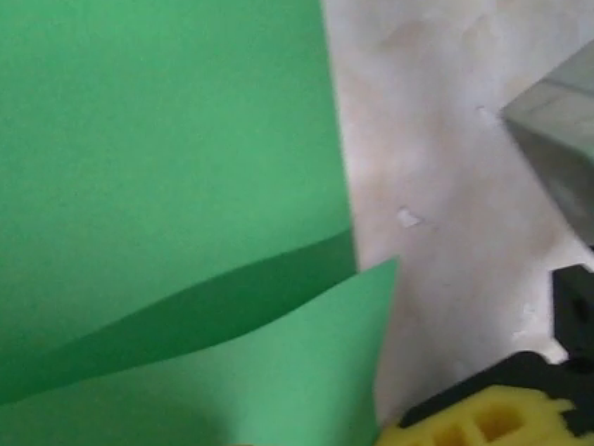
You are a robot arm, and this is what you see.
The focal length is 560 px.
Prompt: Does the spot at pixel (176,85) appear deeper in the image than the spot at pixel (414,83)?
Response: No

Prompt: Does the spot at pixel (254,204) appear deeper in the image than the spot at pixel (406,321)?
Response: No

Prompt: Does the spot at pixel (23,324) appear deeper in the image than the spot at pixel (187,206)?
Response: No

